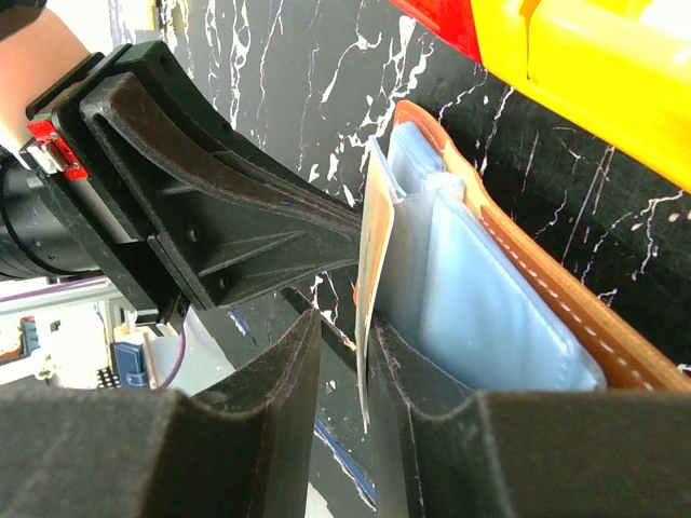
I'd like to know the distance between the surface at (x=26, y=359) and the surface at (x=465, y=295). A rough figure will do. Reply in plain English.
It's about 1581 millimetres.
I'd like to know the distance between the surface at (x=463, y=364) and the surface at (x=29, y=301). A rough figure will do. Reply in plain English.
It's about 796 millimetres.
I'd like to know the distance between the surface at (x=498, y=486) and the surface at (x=410, y=363). A rough figure will do. Reply in plain English.
It's about 62 millimetres.
which is nearer, the surface at (x=498, y=486) or the surface at (x=447, y=151)
Reply in plain English.
It's the surface at (x=498, y=486).
Camera-to-surface at (x=465, y=295) range? A rough figure will do. Reply in plain English.
Roughly 107 millimetres from the viewpoint.
Which one's nearer, the surface at (x=463, y=364) or the surface at (x=29, y=301)? Reply in plain English.
Pretty sure it's the surface at (x=463, y=364).
Camera-to-surface at (x=26, y=359) range? A rough figure will do. Reply in plain English.
1286 millimetres from the camera.
How far does the surface at (x=410, y=363) lie from the point of view of this shot? A rough figure will do. Reply in plain English.
95 millimetres.
